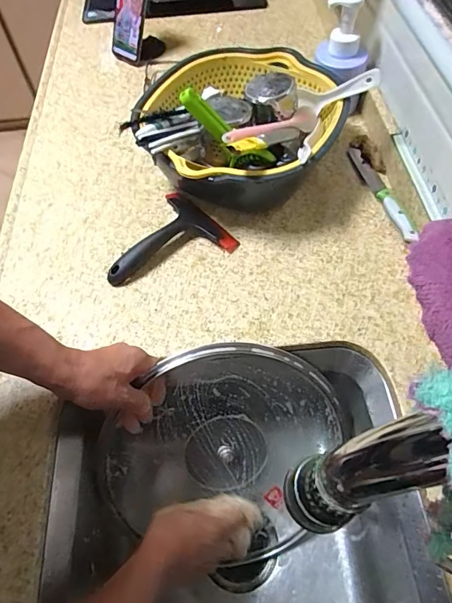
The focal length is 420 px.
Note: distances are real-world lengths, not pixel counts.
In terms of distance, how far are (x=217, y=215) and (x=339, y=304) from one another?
22.2cm

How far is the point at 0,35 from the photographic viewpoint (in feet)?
5.42

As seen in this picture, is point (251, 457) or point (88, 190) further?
point (88, 190)

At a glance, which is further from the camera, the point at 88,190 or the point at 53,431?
the point at 88,190

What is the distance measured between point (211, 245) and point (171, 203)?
96mm

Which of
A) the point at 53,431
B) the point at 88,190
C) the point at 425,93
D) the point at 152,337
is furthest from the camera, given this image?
the point at 88,190

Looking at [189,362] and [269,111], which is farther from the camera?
[269,111]

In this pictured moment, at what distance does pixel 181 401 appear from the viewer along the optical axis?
521 mm

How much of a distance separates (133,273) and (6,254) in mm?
191

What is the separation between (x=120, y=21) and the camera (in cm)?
82.6

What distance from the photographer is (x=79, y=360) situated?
42.5 centimetres

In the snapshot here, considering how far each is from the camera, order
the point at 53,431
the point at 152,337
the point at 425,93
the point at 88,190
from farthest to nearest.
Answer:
the point at 88,190
the point at 425,93
the point at 152,337
the point at 53,431

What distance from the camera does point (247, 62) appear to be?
671 millimetres

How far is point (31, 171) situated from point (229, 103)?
13.75 inches

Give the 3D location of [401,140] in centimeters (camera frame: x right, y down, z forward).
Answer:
(25.4, -23.3, 61.4)

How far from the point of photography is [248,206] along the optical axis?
605mm

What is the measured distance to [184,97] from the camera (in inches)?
19.54

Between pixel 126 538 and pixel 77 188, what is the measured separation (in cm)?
50.8

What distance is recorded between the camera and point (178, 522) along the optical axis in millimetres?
483

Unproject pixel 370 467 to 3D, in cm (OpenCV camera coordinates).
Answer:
(4.8, 5.5, 14.1)

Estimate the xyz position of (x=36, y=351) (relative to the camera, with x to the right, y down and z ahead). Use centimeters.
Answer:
(-17.6, 4.6, 39.4)

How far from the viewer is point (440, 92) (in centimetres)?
53.7

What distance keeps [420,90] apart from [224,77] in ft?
0.97
